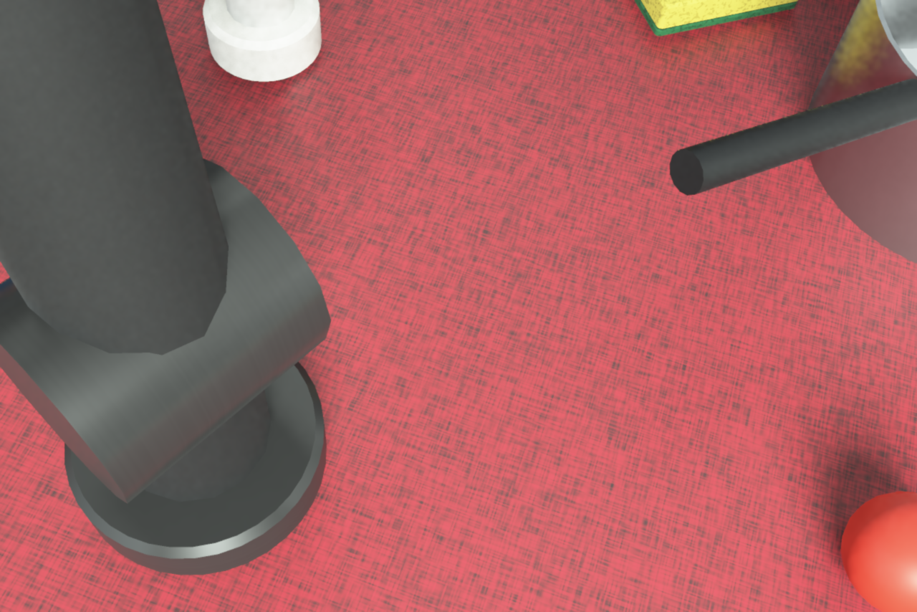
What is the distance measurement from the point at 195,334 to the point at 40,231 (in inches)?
3.14

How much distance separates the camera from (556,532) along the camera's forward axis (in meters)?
0.51

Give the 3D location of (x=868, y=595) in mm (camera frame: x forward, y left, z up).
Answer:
(474, -195, -137)

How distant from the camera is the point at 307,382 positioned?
0.50 metres

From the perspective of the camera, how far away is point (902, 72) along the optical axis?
1.765ft

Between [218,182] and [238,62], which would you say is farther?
[238,62]

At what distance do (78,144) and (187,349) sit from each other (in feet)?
0.36

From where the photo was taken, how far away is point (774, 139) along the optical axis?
0.47 meters

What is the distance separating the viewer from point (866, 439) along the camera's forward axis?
546mm

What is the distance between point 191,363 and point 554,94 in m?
0.38

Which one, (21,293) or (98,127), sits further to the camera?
(21,293)

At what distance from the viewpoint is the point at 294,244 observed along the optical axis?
37.7 cm

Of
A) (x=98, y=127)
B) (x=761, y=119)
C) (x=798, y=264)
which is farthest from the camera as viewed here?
(x=761, y=119)

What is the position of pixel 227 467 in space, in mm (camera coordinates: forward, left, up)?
(451, 104, -73)

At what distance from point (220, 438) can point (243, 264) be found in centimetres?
9.4

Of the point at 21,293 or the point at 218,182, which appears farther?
the point at 218,182

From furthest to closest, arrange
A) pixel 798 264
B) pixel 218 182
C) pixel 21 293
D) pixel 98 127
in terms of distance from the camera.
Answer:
pixel 798 264 > pixel 218 182 > pixel 21 293 > pixel 98 127

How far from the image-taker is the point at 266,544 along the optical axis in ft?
1.57

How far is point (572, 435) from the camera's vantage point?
1.754 feet

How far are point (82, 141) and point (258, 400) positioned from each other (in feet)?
0.66

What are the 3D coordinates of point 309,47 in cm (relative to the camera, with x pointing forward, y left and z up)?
(64.2, 9.6, 16.6)

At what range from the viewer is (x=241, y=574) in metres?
0.48

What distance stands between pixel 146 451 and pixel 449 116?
351 mm
